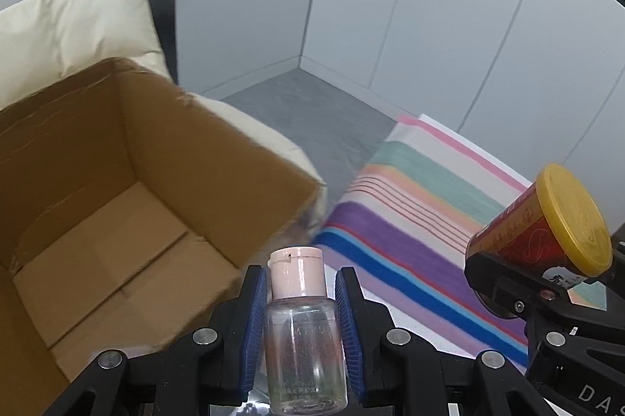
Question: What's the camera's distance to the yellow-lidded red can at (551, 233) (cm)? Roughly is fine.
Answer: 9 centimeters.

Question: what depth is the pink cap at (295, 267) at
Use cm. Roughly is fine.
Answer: 11 centimeters.

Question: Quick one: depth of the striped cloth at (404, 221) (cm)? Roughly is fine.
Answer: 45 centimeters.

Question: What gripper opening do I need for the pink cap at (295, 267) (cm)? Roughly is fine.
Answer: 2 centimeters.

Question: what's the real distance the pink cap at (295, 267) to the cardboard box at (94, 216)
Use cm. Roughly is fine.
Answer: 42 centimeters.

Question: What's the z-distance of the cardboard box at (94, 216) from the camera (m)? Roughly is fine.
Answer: 0.40 meters.

